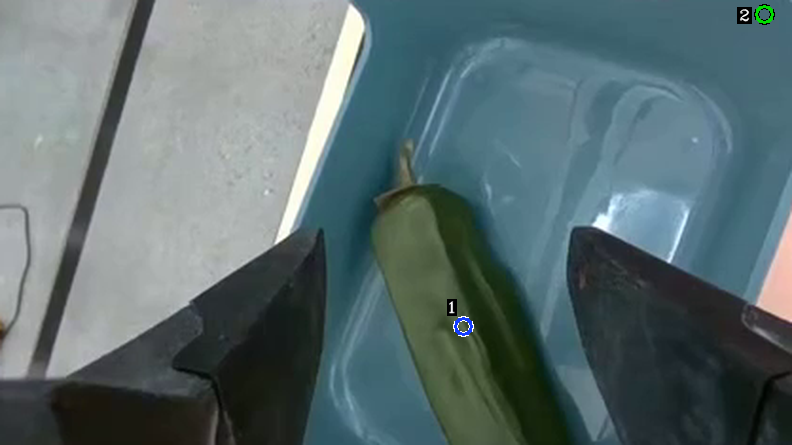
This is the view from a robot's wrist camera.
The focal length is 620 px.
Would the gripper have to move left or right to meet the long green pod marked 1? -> Easy: right.
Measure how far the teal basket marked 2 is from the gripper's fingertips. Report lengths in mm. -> 106 mm away.
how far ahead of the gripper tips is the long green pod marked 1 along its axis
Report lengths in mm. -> It's 80 mm.
